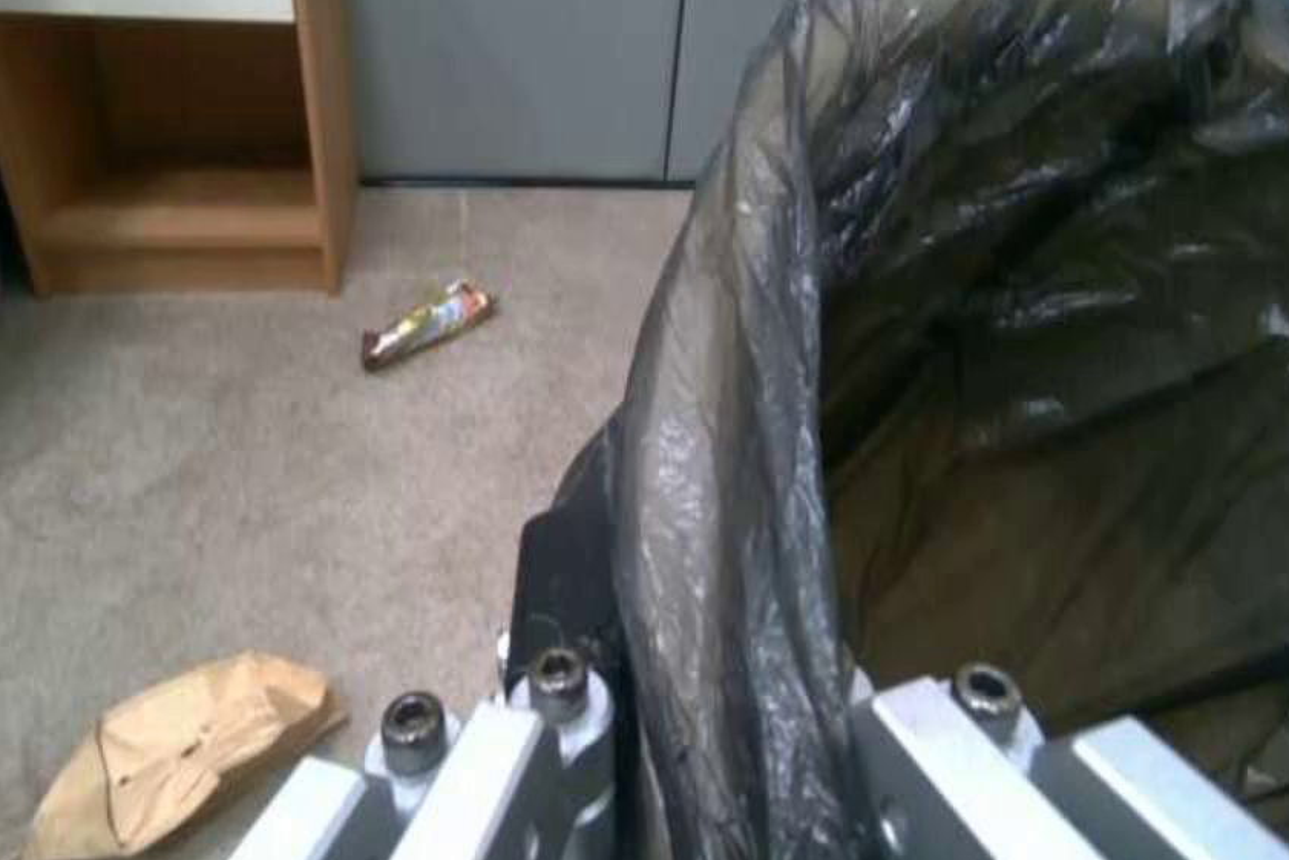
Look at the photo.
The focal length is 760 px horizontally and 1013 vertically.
What's the minimum gripper opening that fits around the crumpled brown paper bag located at (164, 756), in mm? 90 mm
